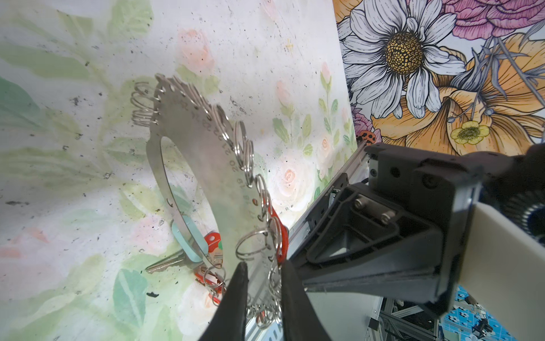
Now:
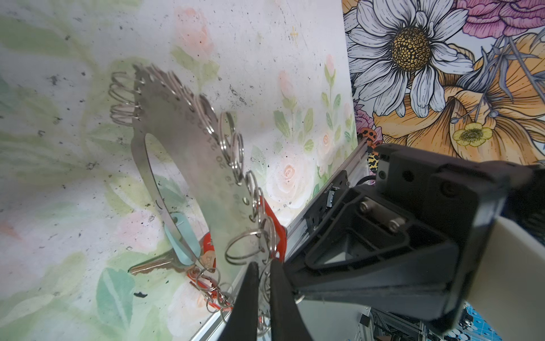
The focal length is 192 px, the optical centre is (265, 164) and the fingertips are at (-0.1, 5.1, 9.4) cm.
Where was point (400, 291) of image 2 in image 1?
[394, 277]
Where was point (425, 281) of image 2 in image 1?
[416, 266]
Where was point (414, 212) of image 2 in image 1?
[403, 204]
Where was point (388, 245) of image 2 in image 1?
[380, 236]
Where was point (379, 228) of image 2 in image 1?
[373, 222]
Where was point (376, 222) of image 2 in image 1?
[370, 217]
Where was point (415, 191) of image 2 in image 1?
[404, 186]
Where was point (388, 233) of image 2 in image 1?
[381, 225]
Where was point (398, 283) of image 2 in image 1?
[392, 270]
